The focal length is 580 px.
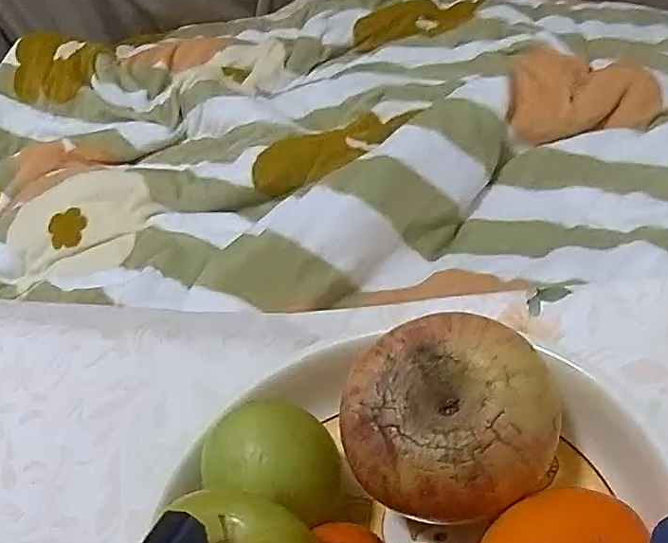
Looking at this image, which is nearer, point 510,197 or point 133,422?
point 133,422

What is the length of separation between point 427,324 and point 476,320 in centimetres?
1.6

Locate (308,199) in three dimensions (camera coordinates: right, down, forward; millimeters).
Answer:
(-26, -70, 566)

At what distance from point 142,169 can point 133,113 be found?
240mm

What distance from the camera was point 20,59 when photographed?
3.549 feet

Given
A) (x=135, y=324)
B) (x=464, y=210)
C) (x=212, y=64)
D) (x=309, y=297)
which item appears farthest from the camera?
(x=212, y=64)

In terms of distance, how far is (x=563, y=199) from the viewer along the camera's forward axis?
0.60 meters

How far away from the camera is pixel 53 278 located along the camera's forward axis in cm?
75.7

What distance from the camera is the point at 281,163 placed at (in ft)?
2.34

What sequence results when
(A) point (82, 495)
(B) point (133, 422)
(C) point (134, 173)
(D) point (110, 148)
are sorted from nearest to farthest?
(A) point (82, 495) < (B) point (133, 422) < (C) point (134, 173) < (D) point (110, 148)

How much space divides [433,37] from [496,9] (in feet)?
0.45

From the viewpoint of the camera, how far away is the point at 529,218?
1.939 feet

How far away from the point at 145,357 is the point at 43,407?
0.248ft

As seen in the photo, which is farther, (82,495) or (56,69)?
(56,69)

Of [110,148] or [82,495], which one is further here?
[110,148]

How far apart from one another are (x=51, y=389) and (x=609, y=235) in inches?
19.38

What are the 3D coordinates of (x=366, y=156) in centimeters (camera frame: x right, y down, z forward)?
(3.2, -12.4, 62.1)

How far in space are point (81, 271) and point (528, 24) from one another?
0.80m

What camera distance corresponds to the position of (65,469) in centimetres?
27.4

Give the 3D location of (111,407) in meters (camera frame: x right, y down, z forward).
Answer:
(-0.123, 0.069, 0.295)

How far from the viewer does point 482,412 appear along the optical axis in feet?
0.54

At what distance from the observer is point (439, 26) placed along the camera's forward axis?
1.00m

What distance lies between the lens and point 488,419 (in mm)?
162
